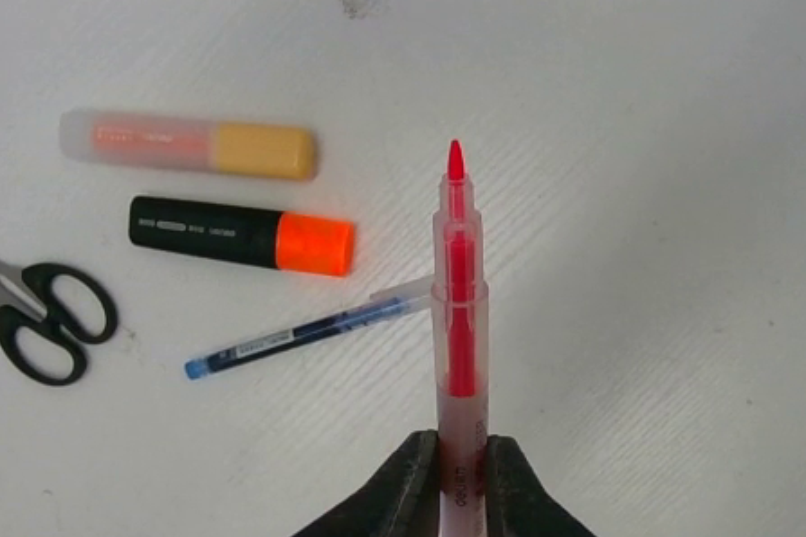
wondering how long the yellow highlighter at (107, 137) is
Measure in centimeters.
12.3 cm
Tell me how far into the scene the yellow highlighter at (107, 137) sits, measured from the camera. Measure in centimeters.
32.4 cm
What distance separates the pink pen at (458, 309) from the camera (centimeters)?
12.0 cm
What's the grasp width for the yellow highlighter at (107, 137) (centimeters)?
2.2 cm
